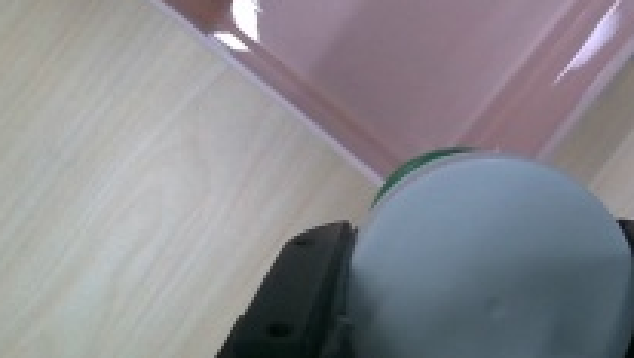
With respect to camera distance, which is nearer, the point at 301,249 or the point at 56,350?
the point at 301,249

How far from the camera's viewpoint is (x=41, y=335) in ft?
1.140

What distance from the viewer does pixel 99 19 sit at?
32.9 centimetres

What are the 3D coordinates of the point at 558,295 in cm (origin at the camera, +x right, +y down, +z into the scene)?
(3.1, 1.5, 8.2)

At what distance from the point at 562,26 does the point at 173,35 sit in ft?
0.604

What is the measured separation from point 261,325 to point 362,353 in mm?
18

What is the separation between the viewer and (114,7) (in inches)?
12.92

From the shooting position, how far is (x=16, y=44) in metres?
0.333

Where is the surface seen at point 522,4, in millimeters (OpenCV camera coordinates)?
(99, -84, 316)

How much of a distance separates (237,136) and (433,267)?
255 mm

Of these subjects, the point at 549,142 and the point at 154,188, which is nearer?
the point at 549,142

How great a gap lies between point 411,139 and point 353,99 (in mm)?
34

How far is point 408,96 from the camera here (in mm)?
324

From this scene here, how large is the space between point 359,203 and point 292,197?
1.30 inches

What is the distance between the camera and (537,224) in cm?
8.2

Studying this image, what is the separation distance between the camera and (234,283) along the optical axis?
1.113 ft

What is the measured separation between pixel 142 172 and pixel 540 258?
277 mm

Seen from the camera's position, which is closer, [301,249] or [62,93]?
[301,249]

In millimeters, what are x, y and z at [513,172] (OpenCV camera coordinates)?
(25, -1, 83)

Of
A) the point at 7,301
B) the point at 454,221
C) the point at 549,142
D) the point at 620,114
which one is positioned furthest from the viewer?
the point at 7,301

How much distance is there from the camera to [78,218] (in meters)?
0.340

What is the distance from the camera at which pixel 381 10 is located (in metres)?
0.321

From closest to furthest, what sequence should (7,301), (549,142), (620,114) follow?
(549,142)
(620,114)
(7,301)
